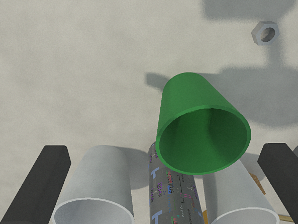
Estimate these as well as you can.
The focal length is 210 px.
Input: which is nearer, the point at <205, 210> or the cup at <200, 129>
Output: the cup at <200, 129>
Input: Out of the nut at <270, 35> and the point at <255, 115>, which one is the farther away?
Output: the point at <255, 115>
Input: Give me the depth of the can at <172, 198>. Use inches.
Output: 7.9 inches
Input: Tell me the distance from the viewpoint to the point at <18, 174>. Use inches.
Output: 12.2 inches
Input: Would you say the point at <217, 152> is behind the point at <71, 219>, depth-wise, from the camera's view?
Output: no
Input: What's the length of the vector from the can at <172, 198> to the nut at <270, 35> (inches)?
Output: 7.1 inches
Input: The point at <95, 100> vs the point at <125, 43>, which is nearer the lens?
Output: the point at <125, 43>
